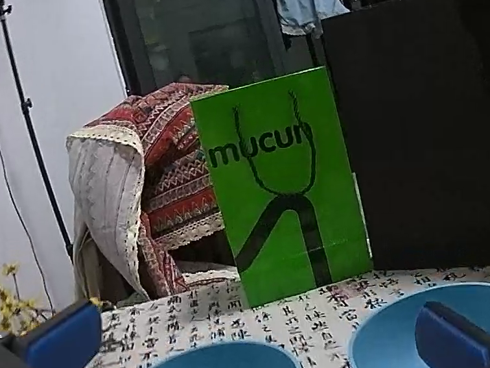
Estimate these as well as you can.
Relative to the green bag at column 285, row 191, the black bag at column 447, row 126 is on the right in the image.
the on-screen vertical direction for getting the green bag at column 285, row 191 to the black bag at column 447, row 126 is up
